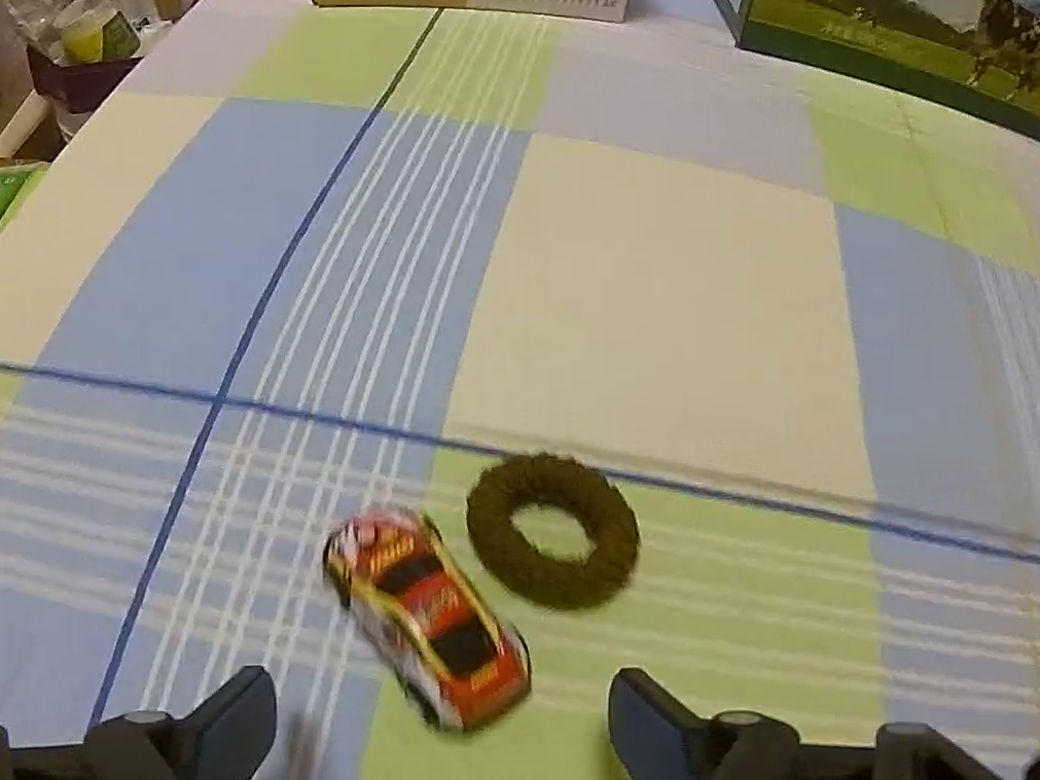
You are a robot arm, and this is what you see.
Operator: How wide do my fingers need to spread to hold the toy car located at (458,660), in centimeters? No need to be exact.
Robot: I'd say 3 cm.
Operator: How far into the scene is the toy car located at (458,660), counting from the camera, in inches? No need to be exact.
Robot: Depth: 7 in.
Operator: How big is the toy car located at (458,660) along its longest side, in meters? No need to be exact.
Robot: close to 0.06 m
